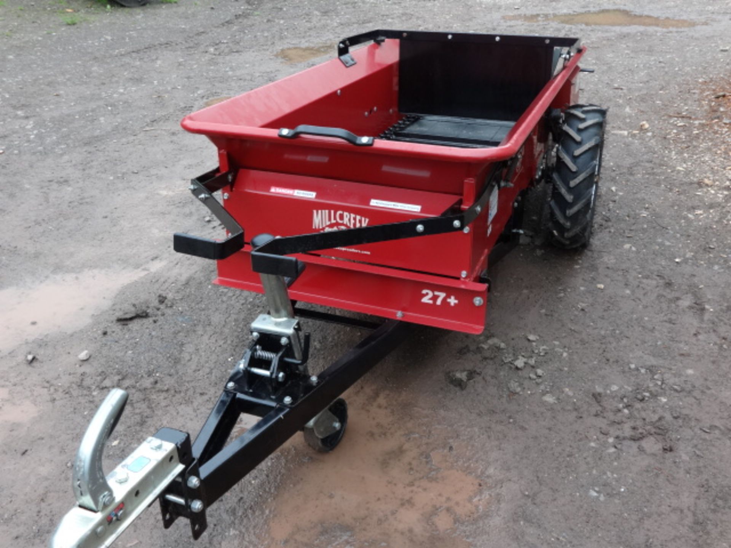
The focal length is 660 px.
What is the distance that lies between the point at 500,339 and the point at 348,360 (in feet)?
3.99

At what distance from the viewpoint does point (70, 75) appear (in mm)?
8086

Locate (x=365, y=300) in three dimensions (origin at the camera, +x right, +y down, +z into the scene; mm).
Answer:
(-1, 118, 2930)

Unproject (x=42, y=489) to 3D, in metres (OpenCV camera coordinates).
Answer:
(-1.31, 0.87, 2.69)

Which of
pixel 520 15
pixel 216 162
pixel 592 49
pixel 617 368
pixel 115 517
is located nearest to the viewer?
pixel 115 517

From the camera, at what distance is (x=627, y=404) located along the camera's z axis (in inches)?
117

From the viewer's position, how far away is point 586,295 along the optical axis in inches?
147

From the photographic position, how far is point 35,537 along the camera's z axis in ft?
8.18

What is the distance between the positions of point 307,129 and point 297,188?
36cm

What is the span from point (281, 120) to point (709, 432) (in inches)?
94.5

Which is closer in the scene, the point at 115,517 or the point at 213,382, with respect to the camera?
the point at 115,517

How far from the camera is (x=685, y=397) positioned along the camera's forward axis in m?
3.00

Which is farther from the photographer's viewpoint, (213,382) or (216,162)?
(216,162)

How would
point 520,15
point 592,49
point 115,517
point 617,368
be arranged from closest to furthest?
point 115,517
point 617,368
point 592,49
point 520,15

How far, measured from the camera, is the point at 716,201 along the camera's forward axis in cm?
459

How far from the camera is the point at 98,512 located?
153cm

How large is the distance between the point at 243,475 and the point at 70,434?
1.30m

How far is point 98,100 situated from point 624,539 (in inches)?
270

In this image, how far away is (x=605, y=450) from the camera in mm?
2762

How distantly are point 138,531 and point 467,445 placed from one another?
4.43 feet

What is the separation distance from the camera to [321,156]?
2.73m

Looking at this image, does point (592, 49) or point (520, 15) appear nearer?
point (592, 49)

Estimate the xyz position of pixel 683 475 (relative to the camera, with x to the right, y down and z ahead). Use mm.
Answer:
(1258, 797, 2625)
